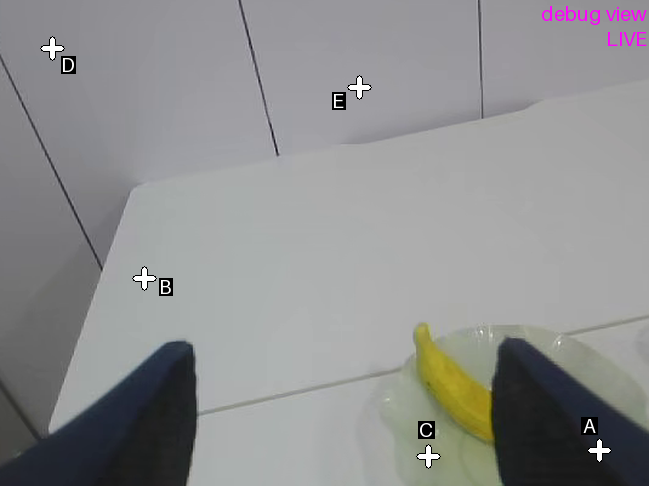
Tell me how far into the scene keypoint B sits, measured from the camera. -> 88.5 centimeters
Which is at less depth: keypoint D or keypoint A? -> keypoint A
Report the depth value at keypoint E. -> 108.4 centimeters
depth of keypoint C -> 53.0 centimeters
